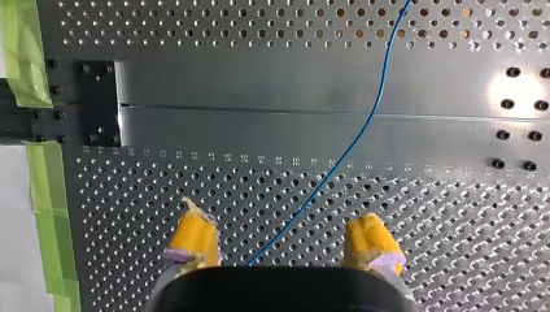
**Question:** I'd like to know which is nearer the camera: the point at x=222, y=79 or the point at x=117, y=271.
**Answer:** The point at x=222, y=79

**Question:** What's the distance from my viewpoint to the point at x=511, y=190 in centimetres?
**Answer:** 40.2 centimeters

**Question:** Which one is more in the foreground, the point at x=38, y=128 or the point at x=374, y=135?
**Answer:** The point at x=374, y=135

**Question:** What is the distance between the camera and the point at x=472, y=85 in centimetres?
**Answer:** 38.5 centimeters

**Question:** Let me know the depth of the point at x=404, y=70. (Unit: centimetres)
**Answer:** 39.3 centimeters

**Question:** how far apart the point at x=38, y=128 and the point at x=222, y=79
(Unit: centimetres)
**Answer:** 24.6 centimeters

